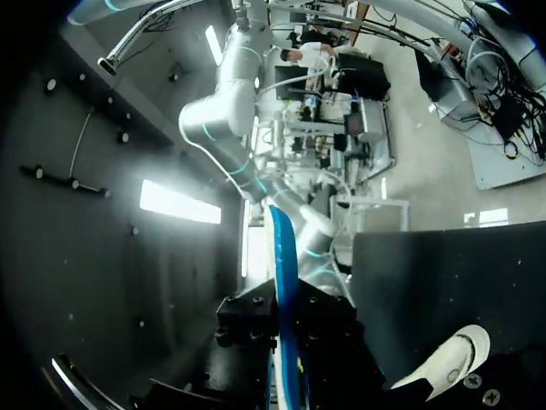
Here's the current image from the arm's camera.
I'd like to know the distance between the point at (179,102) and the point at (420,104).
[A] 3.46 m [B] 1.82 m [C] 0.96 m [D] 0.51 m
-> [A]
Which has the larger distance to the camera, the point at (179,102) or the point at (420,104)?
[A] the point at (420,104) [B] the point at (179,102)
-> [B]
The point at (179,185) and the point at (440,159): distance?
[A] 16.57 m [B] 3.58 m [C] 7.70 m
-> [B]
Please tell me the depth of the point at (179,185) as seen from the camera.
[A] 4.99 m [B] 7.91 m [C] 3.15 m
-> [C]
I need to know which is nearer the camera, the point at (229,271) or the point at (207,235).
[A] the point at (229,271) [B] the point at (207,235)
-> [B]
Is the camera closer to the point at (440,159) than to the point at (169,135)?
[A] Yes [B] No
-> [A]
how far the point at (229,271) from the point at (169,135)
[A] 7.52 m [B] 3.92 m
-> [B]
